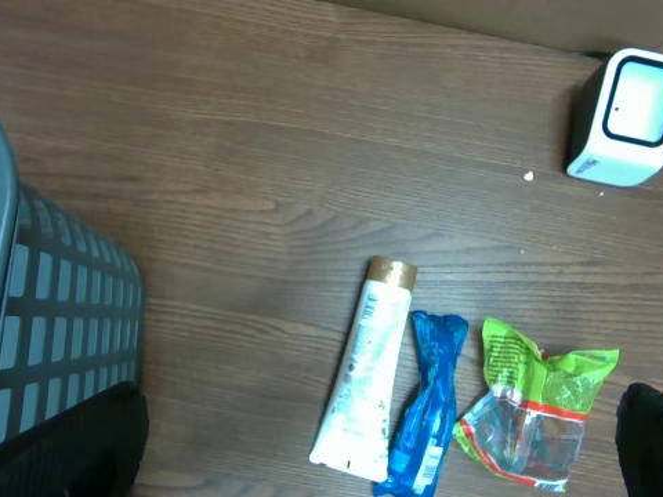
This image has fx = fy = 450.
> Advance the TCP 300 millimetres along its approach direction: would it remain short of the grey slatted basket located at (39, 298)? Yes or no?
No
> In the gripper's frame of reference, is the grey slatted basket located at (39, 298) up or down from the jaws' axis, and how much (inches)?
Down by 2.4 inches
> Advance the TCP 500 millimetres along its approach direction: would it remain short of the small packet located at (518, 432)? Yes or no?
No
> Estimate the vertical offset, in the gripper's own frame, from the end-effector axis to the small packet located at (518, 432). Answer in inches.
Down by 10.5 inches
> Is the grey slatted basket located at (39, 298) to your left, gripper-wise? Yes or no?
Yes
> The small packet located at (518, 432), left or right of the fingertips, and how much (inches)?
Right by 5.3 inches
